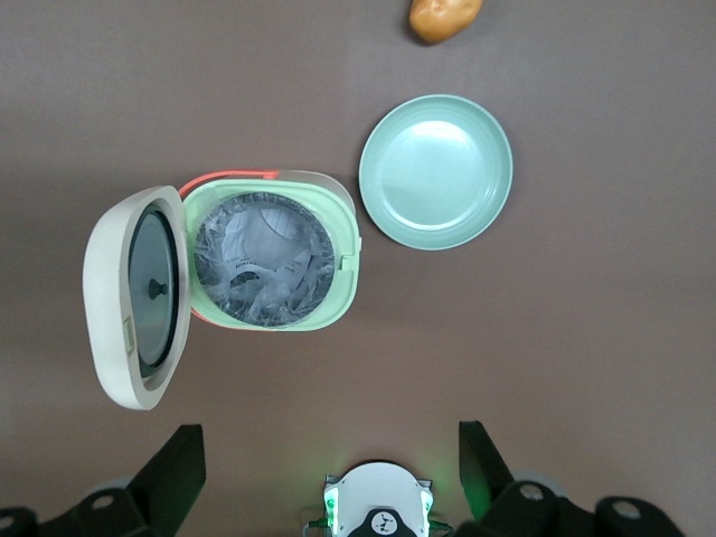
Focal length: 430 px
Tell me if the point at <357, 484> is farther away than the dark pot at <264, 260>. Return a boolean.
True
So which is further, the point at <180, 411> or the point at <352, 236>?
The point at <180, 411>.
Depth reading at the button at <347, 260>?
44.6 cm.
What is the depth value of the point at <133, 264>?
31.9 cm.
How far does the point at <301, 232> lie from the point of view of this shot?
43.6 cm.
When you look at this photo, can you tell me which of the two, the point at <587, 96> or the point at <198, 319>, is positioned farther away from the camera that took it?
The point at <198, 319>.
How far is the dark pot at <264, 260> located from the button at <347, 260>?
8.6 cm.
